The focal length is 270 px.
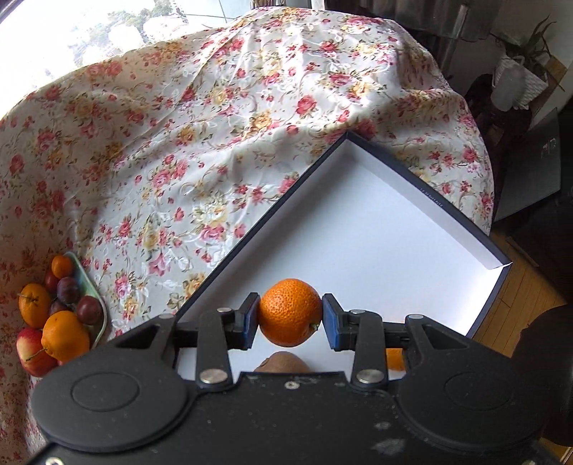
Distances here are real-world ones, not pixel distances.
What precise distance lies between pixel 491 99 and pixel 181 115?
678 millimetres

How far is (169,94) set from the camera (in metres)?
0.34

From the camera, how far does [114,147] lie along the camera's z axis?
312 mm

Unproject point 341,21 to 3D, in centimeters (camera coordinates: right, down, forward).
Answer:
(6.9, -31.3, 29.4)

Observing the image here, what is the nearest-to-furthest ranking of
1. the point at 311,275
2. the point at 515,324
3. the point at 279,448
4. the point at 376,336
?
the point at 279,448 → the point at 376,336 → the point at 311,275 → the point at 515,324

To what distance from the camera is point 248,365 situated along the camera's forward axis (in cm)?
22.9

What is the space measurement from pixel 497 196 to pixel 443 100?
548 millimetres

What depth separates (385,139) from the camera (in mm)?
251

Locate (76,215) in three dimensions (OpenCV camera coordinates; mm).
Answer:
(-301, -26, 278)

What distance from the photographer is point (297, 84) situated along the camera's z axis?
276mm

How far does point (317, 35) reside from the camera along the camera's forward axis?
11.53 inches

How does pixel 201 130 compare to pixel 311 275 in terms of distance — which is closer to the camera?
pixel 311 275

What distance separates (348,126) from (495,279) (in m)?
0.21

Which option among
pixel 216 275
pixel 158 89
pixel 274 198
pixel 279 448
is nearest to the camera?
pixel 279 448

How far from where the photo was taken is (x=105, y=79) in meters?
0.27

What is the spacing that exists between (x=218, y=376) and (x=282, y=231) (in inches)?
8.24

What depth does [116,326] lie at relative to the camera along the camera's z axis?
0.842 feet

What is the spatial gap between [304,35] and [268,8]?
5.45 inches

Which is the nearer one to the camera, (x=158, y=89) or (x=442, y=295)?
(x=442, y=295)

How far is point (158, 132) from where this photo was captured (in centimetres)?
33.5

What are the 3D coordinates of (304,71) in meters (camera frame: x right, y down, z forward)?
(0.013, -0.190, 0.269)

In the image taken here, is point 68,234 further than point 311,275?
Yes

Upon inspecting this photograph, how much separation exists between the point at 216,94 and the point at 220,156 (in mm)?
125
